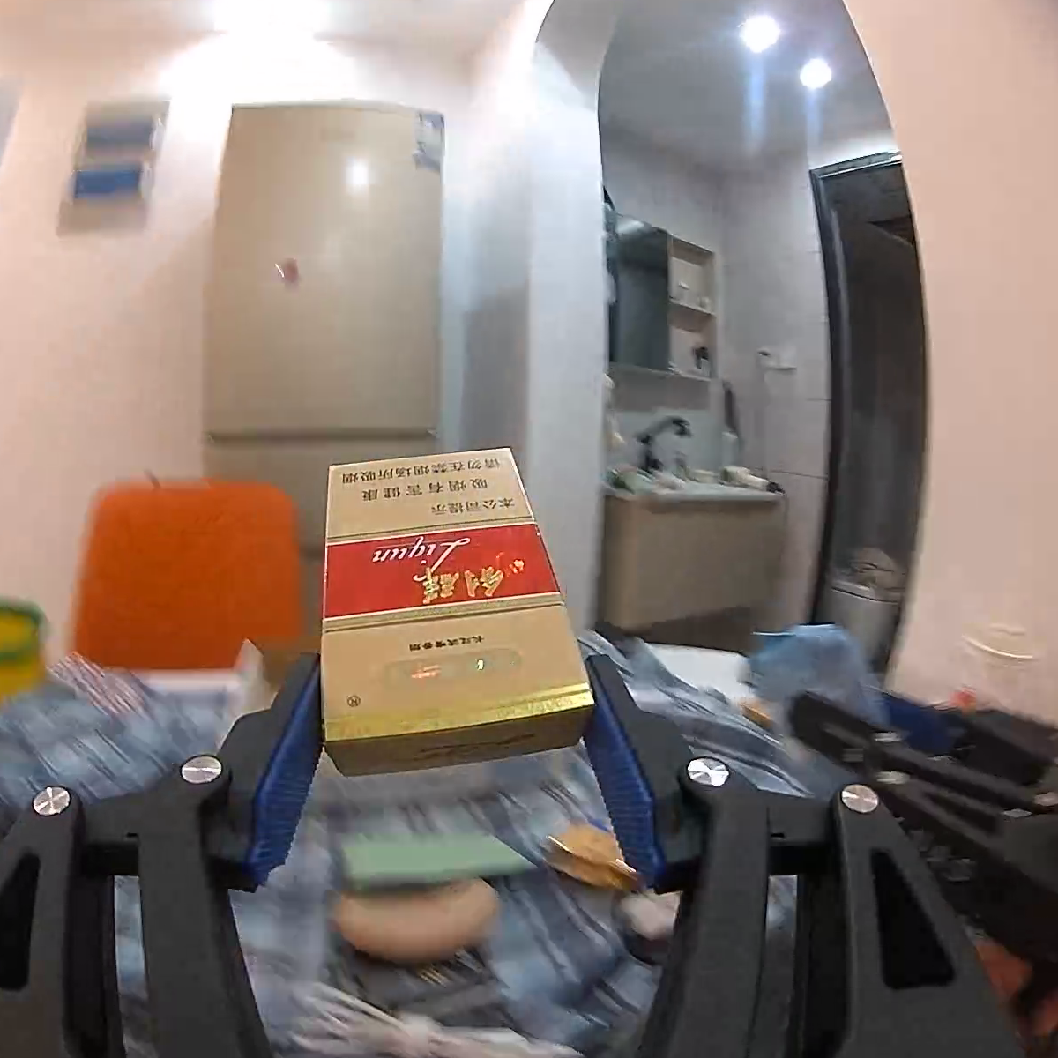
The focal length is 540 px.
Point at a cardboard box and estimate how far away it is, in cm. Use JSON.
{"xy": [451, 656], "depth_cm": 11.2}
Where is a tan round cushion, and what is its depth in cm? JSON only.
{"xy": [407, 927], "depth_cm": 19.4}
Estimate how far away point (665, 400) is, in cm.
202.3
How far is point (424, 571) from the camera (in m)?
0.13
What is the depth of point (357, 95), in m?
1.43
